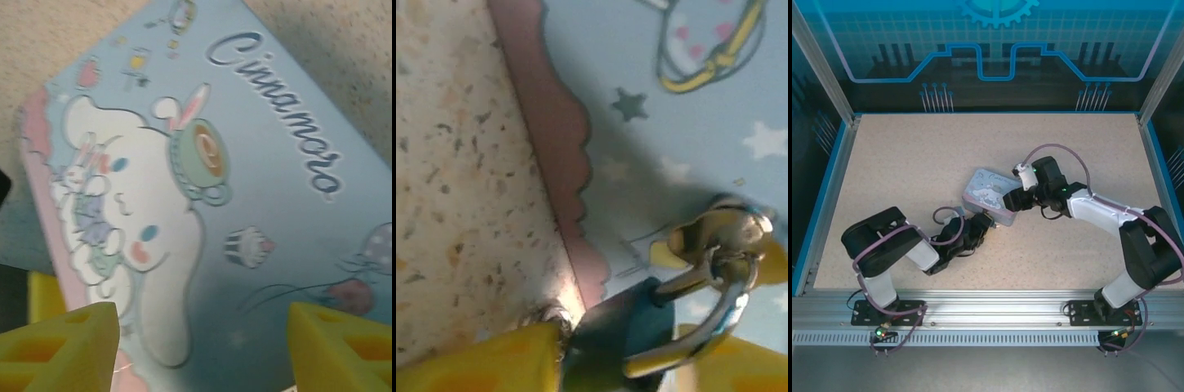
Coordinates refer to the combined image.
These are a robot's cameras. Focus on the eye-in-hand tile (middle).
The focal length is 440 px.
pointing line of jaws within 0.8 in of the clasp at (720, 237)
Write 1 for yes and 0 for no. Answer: 0
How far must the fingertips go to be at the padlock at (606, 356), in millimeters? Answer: 9
